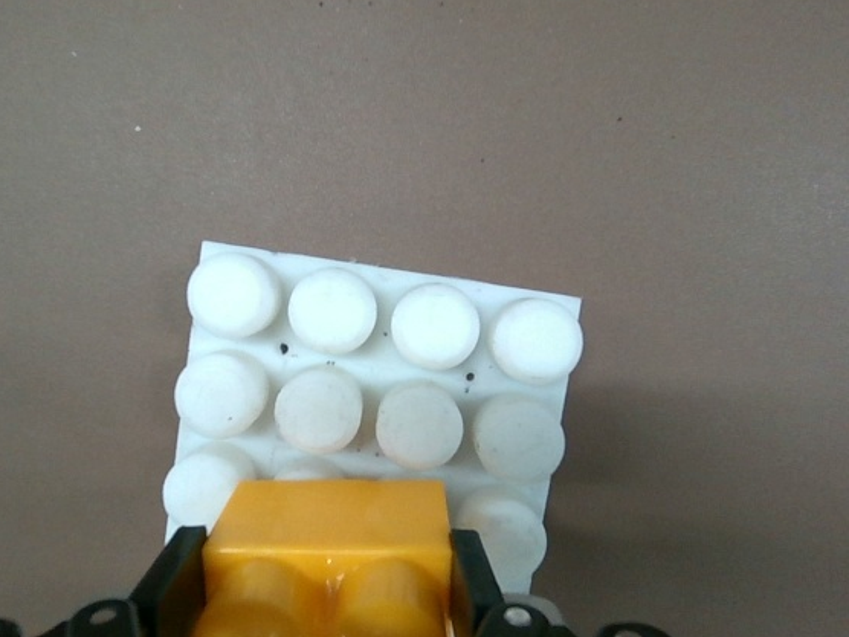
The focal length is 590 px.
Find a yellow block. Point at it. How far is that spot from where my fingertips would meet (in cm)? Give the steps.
Where the fingertips would meet: at (327, 555), depth ~ 16.4 cm
Yellow block: at (335, 569), depth ~ 13.8 cm
Ahead = object depth - fingertip depth = 13.8 - 16.4 = -2.6 cm
Right of the fingertips ~ 0.3 cm
Down from the fingertips ~ -0.7 cm
Distance = sqrt(ahead**2 + right**2 + down**2) = sqrt((-2.6)**2 + 0.3**2 + (-0.7)**2) = 2.7 cm
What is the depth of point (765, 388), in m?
0.199
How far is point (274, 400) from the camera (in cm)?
19.5
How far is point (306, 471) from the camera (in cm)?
18.8
